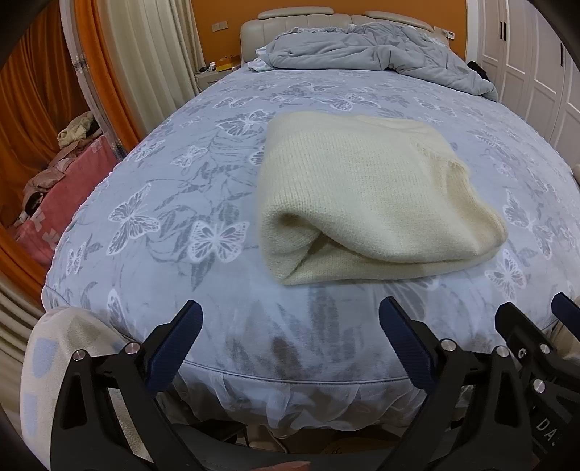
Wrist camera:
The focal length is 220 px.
Need depth of the spot at (229, 47) from the camera. -> 144.7 centimetres
Who's farther from the camera here, the spot at (219, 149) or the spot at (307, 76)? -> the spot at (307, 76)
How much farther away does the spot at (273, 411) sit than the spot at (422, 369)? -> 10.0 centimetres
Calculate the distance from the spot at (182, 138) to the spot at (273, 411). -> 50.3 centimetres
please estimate depth for the spot at (182, 138) -> 41.5 centimetres
Judging from the image, how far is the spot at (166, 373) from the spot at (422, 369)? -> 9.7 centimetres
what's the real distance the spot at (307, 76) to the spot at (229, 47) -> 145.8 centimetres
Depth to the spot at (166, 373), please. -> 6.4 centimetres
